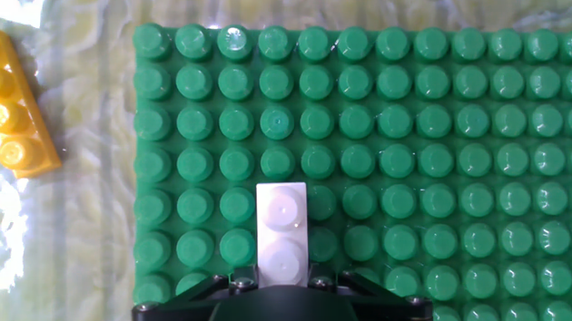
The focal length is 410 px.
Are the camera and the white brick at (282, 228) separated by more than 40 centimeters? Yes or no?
No.

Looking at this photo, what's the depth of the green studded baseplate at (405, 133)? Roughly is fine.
32 centimeters.

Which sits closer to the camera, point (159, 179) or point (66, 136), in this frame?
Point (159, 179).

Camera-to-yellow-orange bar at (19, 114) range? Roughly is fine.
33 centimeters.

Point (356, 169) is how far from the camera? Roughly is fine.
32 centimeters.

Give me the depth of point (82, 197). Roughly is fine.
36 centimeters.

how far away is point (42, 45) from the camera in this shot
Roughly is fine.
36 centimeters.

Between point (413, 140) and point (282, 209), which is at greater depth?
Point (413, 140).

